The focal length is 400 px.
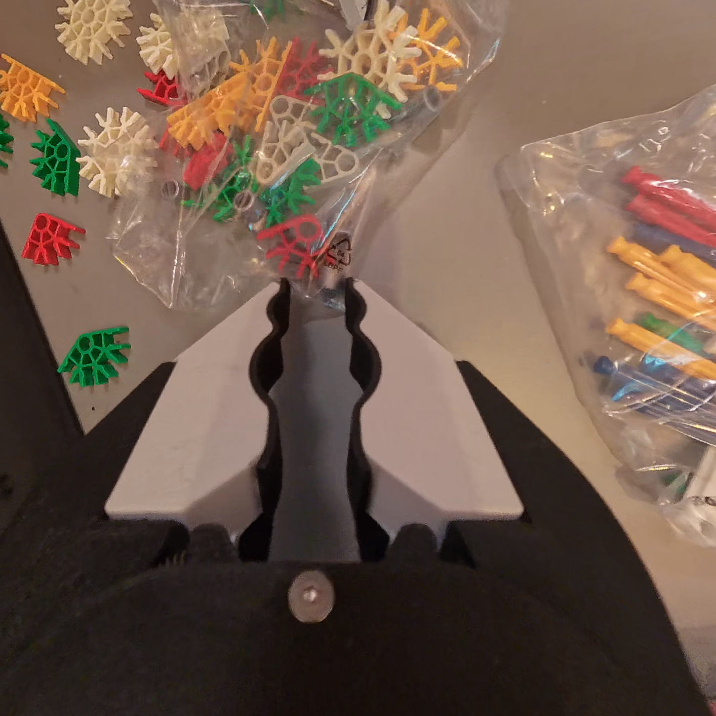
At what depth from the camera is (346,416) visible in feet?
0.52

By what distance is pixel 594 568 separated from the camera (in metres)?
0.06

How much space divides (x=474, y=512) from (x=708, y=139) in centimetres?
14.8

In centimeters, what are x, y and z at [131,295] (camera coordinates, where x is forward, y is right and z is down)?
(16.7, -10.3, -2.9)

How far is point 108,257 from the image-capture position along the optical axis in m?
0.17

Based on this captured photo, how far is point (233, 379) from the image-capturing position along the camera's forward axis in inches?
3.39

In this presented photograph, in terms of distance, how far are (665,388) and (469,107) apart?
0.374ft

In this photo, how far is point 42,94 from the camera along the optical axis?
162 mm

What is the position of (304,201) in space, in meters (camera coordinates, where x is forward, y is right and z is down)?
(0.140, -0.021, -0.058)

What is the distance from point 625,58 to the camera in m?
0.14

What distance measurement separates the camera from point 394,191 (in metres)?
0.15

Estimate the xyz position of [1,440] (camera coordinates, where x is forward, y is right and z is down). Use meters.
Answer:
(0.157, -0.153, 0.034)

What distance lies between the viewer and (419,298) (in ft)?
0.50

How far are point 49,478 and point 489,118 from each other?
0.550ft

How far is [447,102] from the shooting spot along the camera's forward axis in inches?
5.62
